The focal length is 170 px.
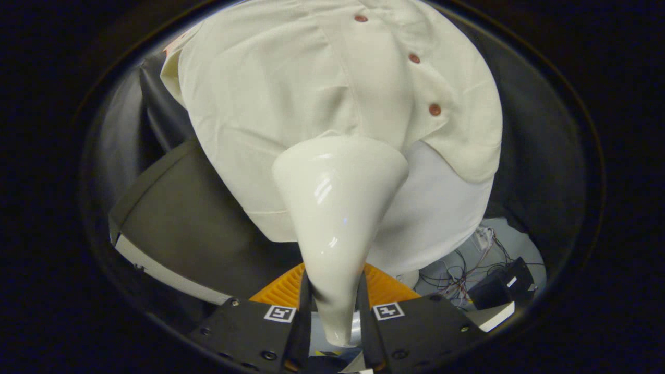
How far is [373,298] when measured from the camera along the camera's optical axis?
7.8 centimetres

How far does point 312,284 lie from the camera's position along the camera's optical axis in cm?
10.5

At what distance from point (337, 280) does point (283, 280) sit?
3.8 centimetres

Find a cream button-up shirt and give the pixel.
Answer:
(291, 104)

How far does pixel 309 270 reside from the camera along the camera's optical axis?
0.109 meters

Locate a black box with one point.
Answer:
(502, 286)

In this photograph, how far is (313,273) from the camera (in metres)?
0.106

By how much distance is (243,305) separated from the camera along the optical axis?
0.058m

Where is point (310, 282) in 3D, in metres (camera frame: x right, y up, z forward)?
(-0.017, -0.080, 0.106)

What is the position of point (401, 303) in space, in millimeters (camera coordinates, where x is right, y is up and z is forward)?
(34, -66, 60)

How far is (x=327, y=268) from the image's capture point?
0.102 meters

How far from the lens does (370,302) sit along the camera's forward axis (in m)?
0.073

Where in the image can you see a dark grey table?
(182,224)

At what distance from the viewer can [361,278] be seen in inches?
4.07

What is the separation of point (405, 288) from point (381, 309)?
34 mm
